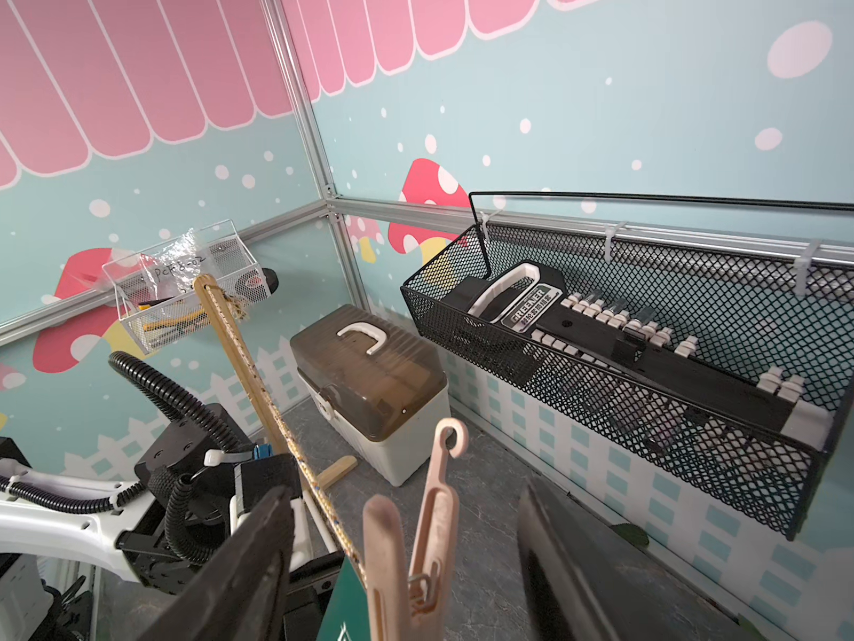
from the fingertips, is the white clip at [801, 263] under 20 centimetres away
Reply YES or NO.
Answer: NO.
